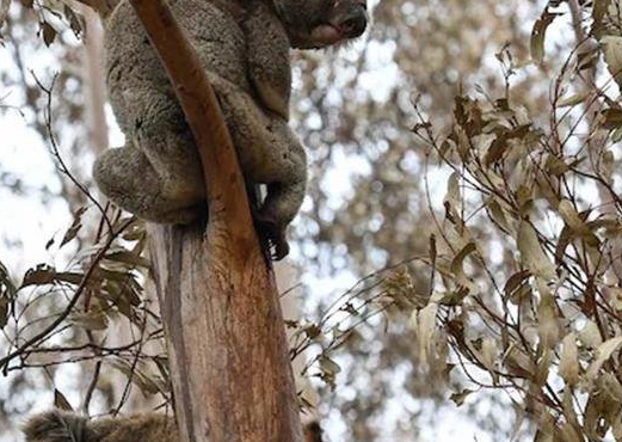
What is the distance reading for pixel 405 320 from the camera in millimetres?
9075

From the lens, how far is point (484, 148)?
819 cm

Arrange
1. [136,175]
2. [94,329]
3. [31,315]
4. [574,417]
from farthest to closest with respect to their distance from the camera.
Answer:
1. [31,315]
2. [94,329]
3. [136,175]
4. [574,417]

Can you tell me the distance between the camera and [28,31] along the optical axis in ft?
85.8

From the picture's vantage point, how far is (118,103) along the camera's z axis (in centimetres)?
823

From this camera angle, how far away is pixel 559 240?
23.4 ft

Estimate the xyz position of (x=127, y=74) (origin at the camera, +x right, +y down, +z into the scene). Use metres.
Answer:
(-0.44, -0.35, 8.13)

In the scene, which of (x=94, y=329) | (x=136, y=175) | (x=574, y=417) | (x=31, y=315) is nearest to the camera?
(x=574, y=417)

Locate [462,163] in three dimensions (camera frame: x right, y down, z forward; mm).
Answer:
(332, -127, 7416)

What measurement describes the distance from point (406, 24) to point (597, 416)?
21777mm

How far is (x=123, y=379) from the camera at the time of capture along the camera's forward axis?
15.5 m

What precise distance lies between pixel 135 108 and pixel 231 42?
1.19 ft

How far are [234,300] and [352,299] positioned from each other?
2.03 metres

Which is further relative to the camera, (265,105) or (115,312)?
(115,312)

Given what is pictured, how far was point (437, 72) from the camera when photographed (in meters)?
27.7

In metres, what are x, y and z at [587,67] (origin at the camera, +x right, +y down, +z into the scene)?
(0.66, -0.36, 8.04)

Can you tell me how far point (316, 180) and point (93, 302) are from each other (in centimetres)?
1718

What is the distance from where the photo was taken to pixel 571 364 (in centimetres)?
607

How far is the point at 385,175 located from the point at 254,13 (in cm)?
1912

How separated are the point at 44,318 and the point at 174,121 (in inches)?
38.0

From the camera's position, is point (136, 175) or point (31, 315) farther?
point (31, 315)

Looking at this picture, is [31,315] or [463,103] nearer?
[463,103]

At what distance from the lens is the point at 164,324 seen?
7193mm
